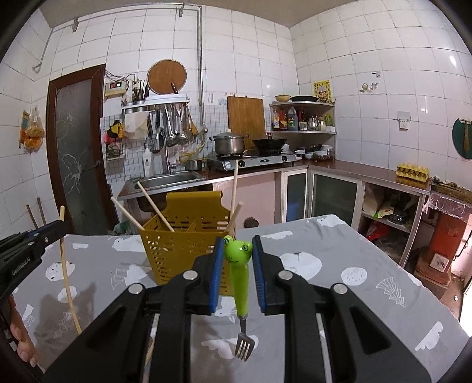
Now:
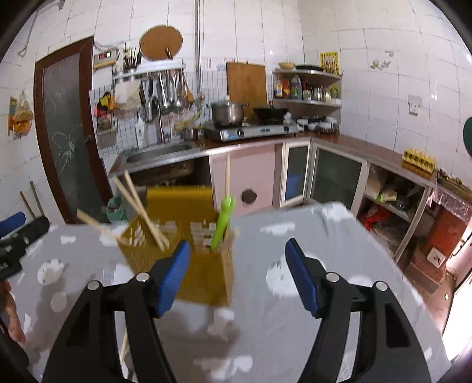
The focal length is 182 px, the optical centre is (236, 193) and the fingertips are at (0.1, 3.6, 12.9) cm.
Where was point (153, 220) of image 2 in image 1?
[169, 220]
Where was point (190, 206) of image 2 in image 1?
[204, 205]
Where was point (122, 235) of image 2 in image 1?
[143, 227]
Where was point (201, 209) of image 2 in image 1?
[213, 207]
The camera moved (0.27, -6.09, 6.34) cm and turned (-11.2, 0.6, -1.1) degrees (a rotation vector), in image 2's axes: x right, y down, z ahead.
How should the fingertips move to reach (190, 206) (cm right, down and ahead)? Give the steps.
Same point in image 1: (204, 205)
Lens distortion: small
With the camera's turn undone = (204, 205) rotated by (11.2, -0.6, 1.1) degrees = (202, 169)
Disparity in y = 169 - 206 = -37 px
Pixels from centre = 169 - 193 = -24 px
Depth = (focal length · move down - pixels from centre · move ahead) / disparity = (182 · (-6.09) - (-24) · 6.34) / (-37) = (-1108.38 - (-152.16)) / (-37) = -956.22 / (-37) = 25.8 cm
Right of the camera ≈ -6.7 cm
Down from the camera ≈ 2.0 cm
Offset = (right, down, depth) - fingertips = (-6.7, 2.0, 25.8) - (0.1, 3.6, 12.9) = (-6.8, -1.6, 12.9) cm
Between the fingers? no
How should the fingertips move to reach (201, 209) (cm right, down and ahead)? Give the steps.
Same point in image 1: (213, 207)
Lens distortion: small
With the camera's turn undone = (213, 207) rotated by (11.2, -0.6, 1.1) degrees = (211, 171)
Disparity in y = 171 - 209 = -38 px
Pixels from centre = 171 - 193 = -22 px
Depth = (focal length · move down - pixels from centre · move ahead) / disparity = (182 · (-6.09) - (-22) · 6.34) / (-38) = (-1108.38 - (-139.48)) / (-38) = -968.9 / (-38) = 25.5 cm
Right of the camera = (x - centre x) · depth / focal length = (201 - 236) · 25.5 / 182 = -4.9 cm
Down from the camera = (y - centre y) · depth / focal length = (209 - 193) · 25.5 / 182 = 2.2 cm
Offset = (right, down, depth) - fingertips = (-4.9, 2.2, 25.5) - (0.1, 3.6, 12.9) = (-5.0, -1.4, 12.6) cm
Between the fingers? no
